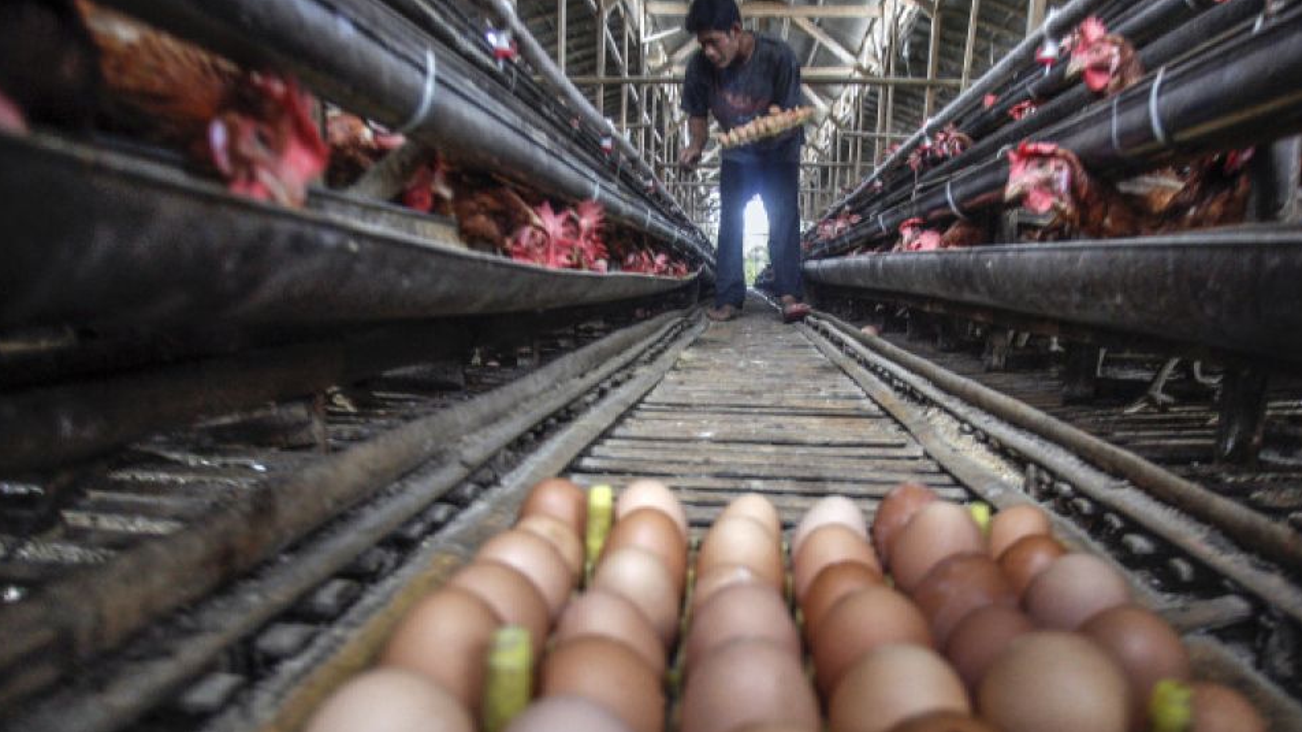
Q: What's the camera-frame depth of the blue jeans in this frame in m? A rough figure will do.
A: 4.6 meters
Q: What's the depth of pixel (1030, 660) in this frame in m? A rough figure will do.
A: 1.0 meters
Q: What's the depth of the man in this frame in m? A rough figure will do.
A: 4.5 meters
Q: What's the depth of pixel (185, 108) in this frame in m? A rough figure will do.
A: 1.3 meters
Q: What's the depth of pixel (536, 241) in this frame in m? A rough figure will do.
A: 2.6 meters
